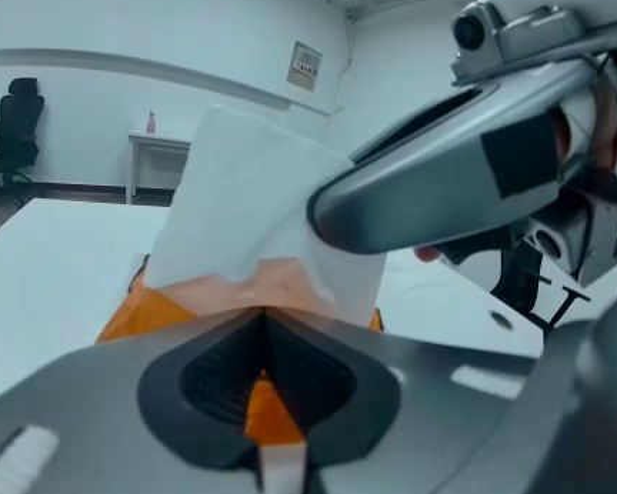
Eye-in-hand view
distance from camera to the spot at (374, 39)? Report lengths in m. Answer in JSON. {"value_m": 1.829}
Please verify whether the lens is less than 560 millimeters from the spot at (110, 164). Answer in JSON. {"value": false}
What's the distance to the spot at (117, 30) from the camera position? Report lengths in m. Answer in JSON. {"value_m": 0.731}
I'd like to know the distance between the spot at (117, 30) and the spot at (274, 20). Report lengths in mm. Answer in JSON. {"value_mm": 1538}
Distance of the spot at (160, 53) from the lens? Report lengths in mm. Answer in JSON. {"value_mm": 1072}
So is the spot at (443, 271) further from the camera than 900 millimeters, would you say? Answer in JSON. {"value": false}
